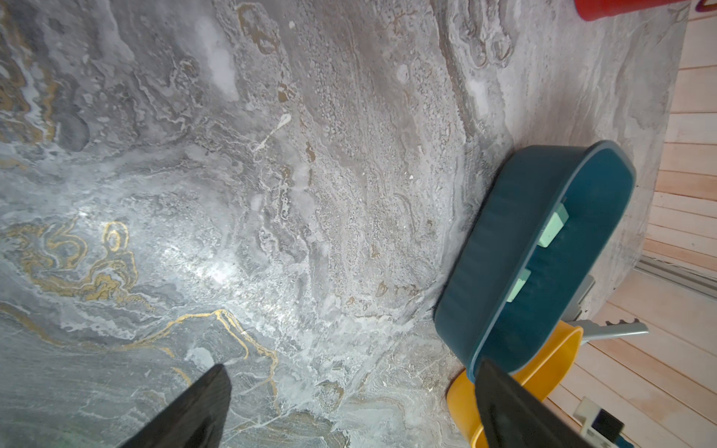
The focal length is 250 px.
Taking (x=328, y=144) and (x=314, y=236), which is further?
(x=314, y=236)

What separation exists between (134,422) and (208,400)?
0.520 feet

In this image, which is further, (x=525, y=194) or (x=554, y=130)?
(x=554, y=130)

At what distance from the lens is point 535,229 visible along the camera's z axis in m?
0.206

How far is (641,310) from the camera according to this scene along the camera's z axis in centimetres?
65.0

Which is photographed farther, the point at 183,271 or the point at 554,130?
the point at 554,130

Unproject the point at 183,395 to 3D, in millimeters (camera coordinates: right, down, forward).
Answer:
(-52, 48, 77)

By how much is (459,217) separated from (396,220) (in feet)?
0.258

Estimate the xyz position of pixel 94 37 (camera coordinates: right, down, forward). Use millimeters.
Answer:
(-107, -74, 103)

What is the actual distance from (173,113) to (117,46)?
0.029 meters

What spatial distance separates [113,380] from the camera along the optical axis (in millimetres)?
157

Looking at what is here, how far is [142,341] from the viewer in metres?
0.156

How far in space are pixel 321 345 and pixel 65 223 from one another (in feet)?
0.610

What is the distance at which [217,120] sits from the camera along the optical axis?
133 millimetres

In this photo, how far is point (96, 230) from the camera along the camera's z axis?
126 millimetres

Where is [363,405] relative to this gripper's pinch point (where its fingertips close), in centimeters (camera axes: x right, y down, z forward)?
(1.2, 14.6, 20.2)

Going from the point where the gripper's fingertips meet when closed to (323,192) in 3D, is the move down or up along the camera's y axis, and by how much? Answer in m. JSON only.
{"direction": "up", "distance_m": 0.074}

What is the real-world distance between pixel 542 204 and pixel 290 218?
200mm

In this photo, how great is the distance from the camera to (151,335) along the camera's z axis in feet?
0.517

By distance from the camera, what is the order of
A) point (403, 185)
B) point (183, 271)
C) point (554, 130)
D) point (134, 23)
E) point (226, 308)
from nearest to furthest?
point (134, 23)
point (183, 271)
point (226, 308)
point (403, 185)
point (554, 130)

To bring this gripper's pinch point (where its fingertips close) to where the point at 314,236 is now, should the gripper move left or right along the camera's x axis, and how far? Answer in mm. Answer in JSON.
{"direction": "left", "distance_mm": 28}

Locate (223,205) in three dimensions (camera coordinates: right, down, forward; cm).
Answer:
(-7.7, -1.2, 14.9)

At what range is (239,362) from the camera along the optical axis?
19.6 cm

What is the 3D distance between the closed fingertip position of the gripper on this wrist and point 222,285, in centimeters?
11.3

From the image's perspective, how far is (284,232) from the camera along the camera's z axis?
17.3cm

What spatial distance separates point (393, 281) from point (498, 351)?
0.190 m

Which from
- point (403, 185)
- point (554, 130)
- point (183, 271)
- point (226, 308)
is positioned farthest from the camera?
point (554, 130)
